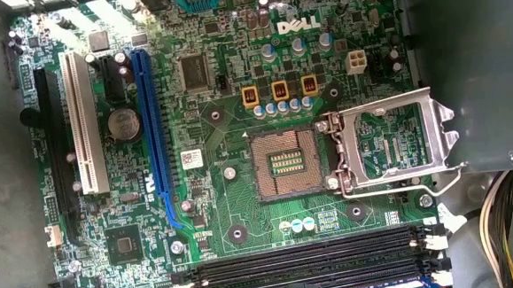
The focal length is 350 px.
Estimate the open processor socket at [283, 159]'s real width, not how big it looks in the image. 4.0 centimeters
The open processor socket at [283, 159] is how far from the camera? 21.7 centimeters
